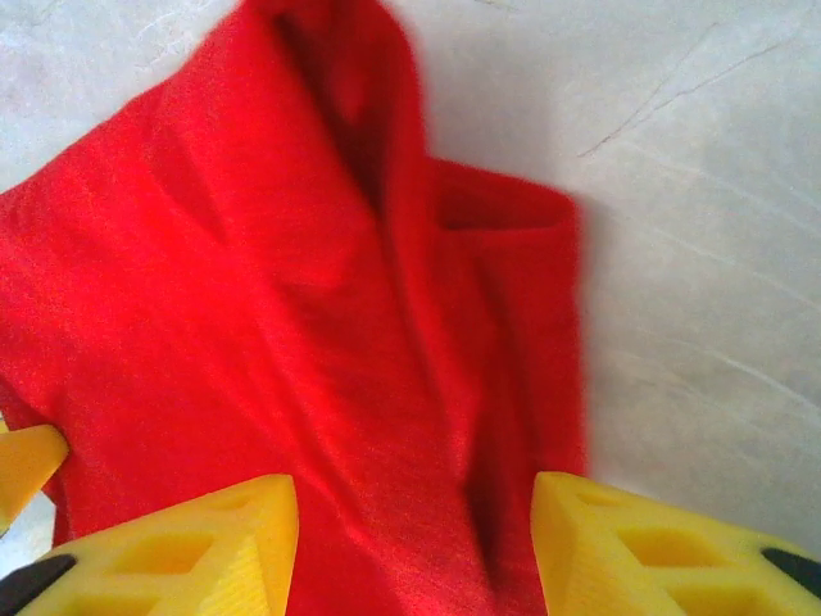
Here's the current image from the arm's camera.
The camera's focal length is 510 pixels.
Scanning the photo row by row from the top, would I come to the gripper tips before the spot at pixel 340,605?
yes
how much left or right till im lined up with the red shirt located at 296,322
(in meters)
left by 0.026 meters
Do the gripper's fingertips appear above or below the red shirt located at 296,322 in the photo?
below
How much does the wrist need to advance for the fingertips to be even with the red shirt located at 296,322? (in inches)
about 1.4 inches
